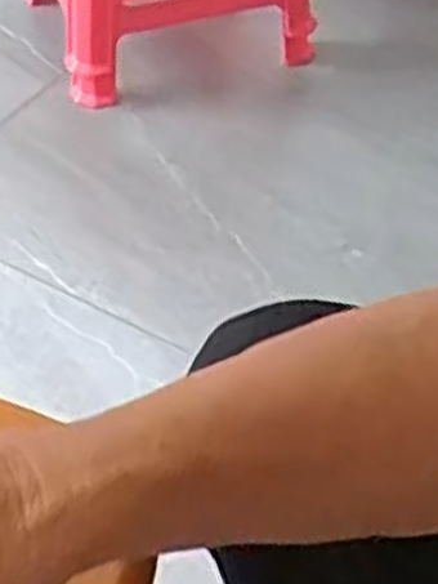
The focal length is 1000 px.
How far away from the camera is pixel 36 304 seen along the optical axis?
1103 mm

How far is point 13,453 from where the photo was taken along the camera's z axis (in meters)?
0.276

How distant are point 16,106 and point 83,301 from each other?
1.366 feet

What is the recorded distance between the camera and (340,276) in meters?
1.176

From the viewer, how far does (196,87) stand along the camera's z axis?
143.2 centimetres

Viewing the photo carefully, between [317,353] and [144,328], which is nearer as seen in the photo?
[317,353]

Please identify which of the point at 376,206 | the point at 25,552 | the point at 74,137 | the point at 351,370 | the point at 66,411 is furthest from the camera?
the point at 74,137

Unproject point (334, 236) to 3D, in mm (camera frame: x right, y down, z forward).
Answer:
(135, -66, 1195)

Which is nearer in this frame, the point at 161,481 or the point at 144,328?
the point at 161,481

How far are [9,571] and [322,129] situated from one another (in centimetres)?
108.7

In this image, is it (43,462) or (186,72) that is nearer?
(43,462)

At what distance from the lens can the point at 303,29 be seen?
1.455 m

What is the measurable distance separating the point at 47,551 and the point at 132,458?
0.112 feet

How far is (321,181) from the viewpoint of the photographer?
123.3 cm

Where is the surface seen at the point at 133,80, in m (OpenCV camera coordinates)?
(-0.121, -0.301, 1.407)

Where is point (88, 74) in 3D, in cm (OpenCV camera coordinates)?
(-18.5, -31.0, 140.0)

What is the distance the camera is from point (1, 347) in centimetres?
106.7

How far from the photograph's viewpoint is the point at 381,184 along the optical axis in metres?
1.241

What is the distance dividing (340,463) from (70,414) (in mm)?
702

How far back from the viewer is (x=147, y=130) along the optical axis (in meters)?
1.378

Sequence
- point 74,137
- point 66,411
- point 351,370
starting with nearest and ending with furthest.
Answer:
1. point 351,370
2. point 66,411
3. point 74,137

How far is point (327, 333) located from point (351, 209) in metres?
0.887

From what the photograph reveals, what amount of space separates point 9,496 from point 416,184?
1049 mm
